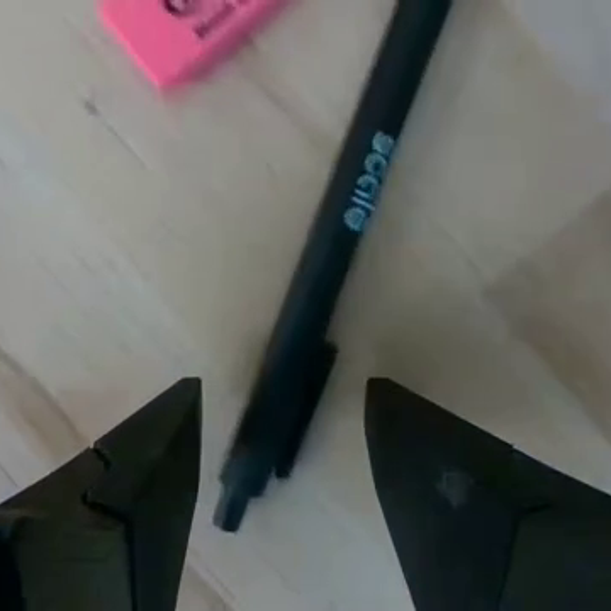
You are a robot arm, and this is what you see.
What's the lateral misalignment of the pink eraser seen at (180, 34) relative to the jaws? Left: 2 cm.
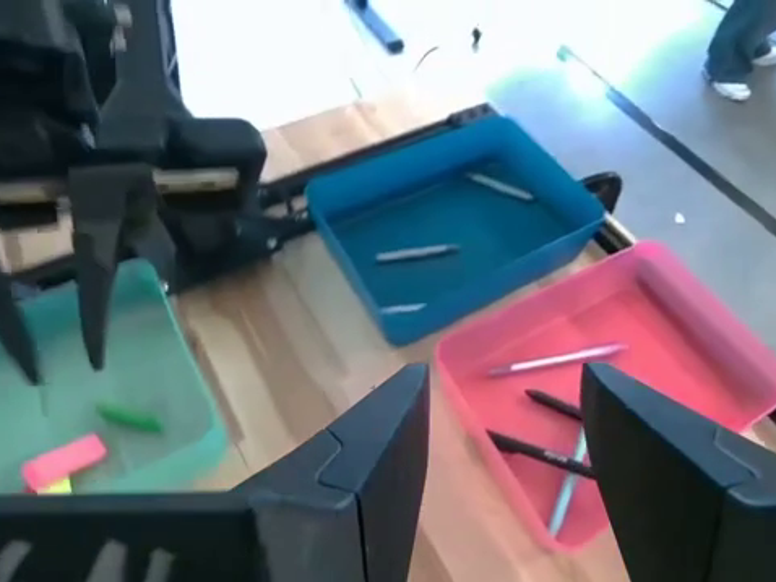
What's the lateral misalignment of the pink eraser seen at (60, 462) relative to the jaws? Left: 32 cm.
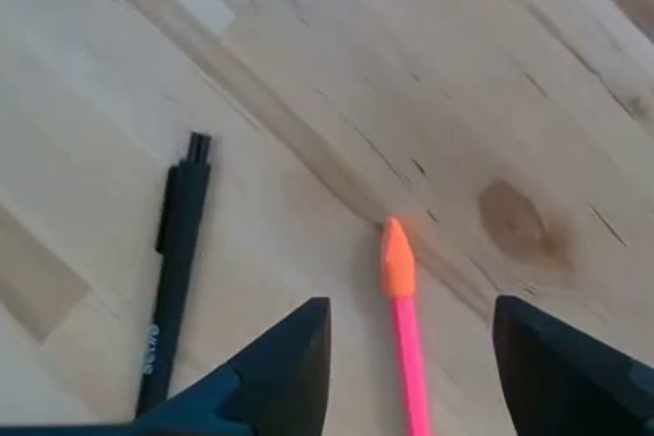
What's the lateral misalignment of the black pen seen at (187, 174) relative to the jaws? Left: 7 cm.
